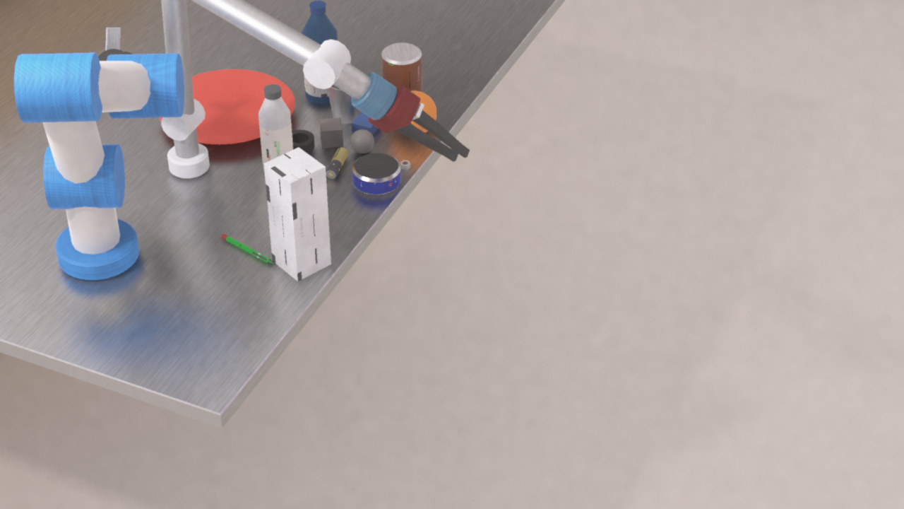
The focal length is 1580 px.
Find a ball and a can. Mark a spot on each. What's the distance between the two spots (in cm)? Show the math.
Ball: pixel (361, 141), depth ~ 281.0 cm
Can: pixel (402, 66), depth ~ 287.7 cm
Gap across the image ~ 15.9 cm
Depth gap = 287.7 - 281.0 = 6.7 cm
Distance = sqrt(gap across the image**2 + depth gap**2) = sqrt(15.9**2 + 6.7**2) = 17.3 cm
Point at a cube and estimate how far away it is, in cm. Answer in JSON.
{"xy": [331, 133], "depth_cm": 283.3}
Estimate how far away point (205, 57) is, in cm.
309.3
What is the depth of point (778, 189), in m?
4.085
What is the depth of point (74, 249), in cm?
256.5
